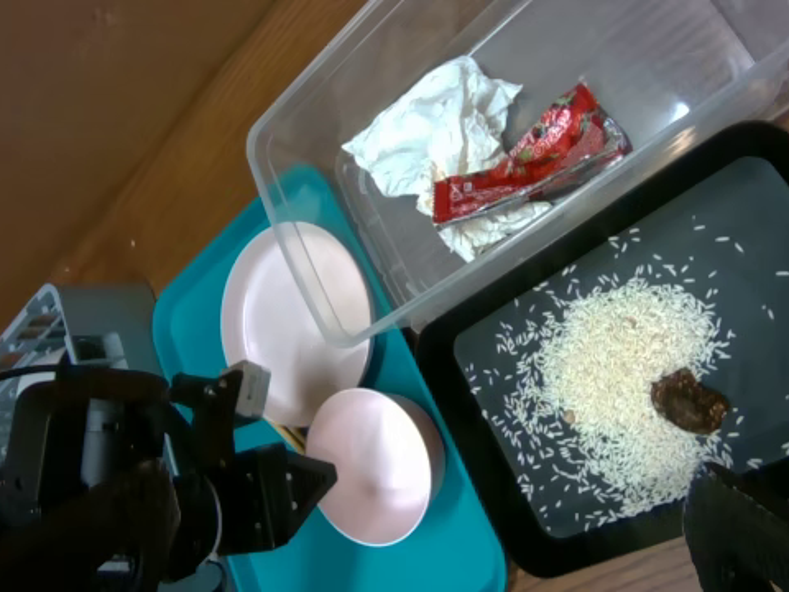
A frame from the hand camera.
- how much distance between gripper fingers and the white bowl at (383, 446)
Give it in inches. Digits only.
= 14.4
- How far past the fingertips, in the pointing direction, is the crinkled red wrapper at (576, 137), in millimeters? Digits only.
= 291
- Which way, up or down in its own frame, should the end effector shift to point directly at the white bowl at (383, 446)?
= down
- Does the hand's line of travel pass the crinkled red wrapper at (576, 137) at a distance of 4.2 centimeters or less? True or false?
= false
